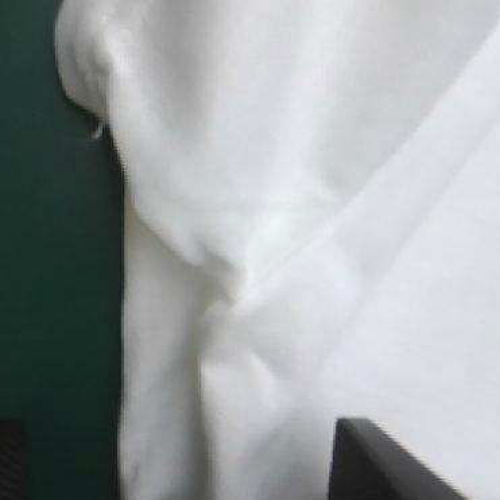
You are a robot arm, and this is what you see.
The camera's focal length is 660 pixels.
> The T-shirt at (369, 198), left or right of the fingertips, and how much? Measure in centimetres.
right: 3.5 cm
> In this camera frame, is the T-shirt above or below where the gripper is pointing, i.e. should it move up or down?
up
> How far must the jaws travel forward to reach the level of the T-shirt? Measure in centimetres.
2.1 cm
